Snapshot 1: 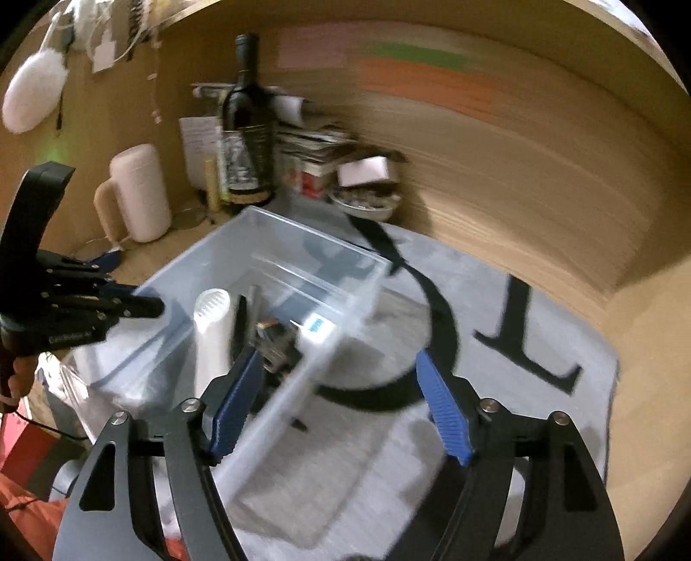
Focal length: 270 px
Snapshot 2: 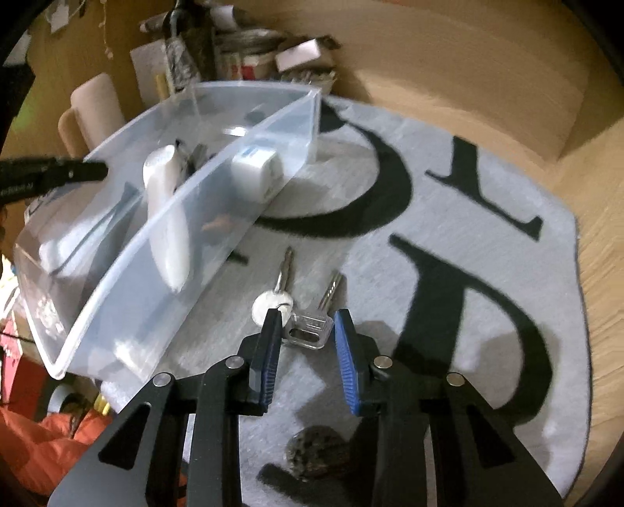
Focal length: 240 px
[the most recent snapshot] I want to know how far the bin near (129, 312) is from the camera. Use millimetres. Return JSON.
{"estimate_mm": 88}
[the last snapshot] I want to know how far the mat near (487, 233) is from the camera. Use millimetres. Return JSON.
{"estimate_mm": 183}
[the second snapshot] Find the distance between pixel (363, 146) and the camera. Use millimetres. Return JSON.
{"estimate_mm": 250}
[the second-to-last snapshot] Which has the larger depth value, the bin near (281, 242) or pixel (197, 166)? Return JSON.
{"estimate": "pixel (197, 166)"}
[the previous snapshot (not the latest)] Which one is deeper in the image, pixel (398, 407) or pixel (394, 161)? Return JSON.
{"estimate": "pixel (394, 161)"}
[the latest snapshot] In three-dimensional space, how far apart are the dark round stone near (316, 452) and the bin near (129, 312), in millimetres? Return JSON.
{"estimate_mm": 115}
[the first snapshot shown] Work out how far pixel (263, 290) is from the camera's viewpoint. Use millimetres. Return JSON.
{"estimate_mm": 294}
